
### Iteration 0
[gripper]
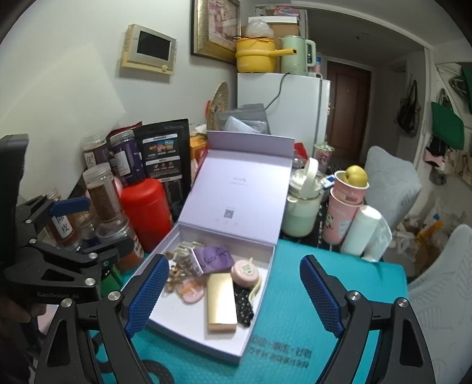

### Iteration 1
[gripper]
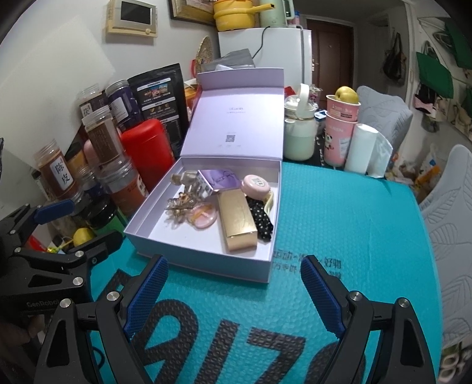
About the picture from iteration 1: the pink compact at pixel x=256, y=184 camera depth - 31.5 cm
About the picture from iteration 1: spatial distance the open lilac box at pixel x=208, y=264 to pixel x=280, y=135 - 28.6 cm
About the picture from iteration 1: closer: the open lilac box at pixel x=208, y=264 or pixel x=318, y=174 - the open lilac box at pixel x=208, y=264
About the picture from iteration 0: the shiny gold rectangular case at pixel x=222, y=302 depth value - 26.1 cm
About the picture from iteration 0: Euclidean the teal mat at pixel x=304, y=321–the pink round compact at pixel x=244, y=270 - 14.7 cm
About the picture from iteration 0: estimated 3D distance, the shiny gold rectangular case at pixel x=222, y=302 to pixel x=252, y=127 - 52.4 cm
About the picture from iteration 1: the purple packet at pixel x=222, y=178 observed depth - 34.9 cm
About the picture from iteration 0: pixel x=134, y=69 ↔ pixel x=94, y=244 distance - 51.0 cm
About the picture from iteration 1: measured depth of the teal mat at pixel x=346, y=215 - 30.7 cm
